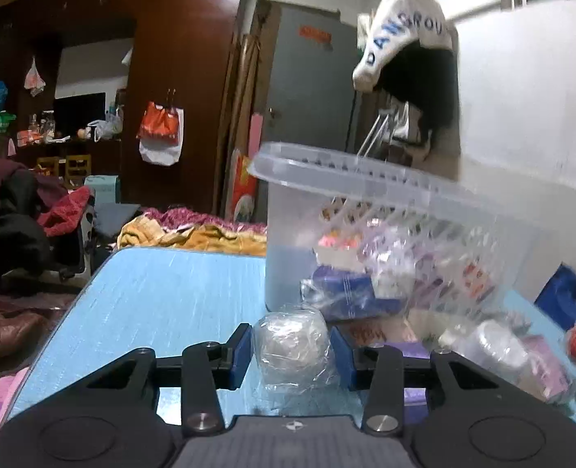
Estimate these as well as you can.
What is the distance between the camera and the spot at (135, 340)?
0.187 meters.

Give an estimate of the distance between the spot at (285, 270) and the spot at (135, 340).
0.124 meters.

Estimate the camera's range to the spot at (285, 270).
0.228 meters.

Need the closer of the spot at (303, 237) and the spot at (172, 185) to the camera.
The spot at (303, 237).

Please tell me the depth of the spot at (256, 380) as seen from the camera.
0.177 meters.

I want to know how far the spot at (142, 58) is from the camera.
1.820 meters.

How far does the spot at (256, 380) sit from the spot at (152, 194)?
2.267 meters.

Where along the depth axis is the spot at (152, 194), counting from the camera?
2.164 meters.

